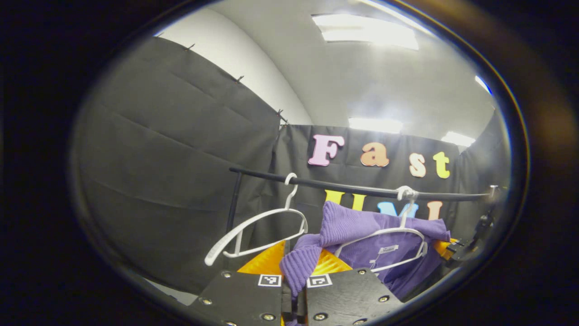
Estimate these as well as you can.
Prompt: Say which is nearer to the lens: the spot at pixel column 292, row 161 or the spot at pixel column 207, row 205.
Response: spot at pixel column 207, row 205

Prompt: The spot at pixel column 219, row 141 is how far from the spot at pixel column 292, row 161, in feet?
Response: 2.1

Prompt: How far is the spot at pixel column 316, row 118 from me, looking through this camera, in feet?
Response: 11.3

Prompt: Is the spot at pixel column 219, row 141 further away from the camera than the spot at pixel column 282, row 74? Return a boolean.
Response: False

Prompt: How far does the spot at pixel column 365, row 130 lie from the point of view of this shot, in feet?
Response: 3.9

Prompt: Estimate depth: the spot at pixel column 357, row 85. [feet]
Response: 6.4

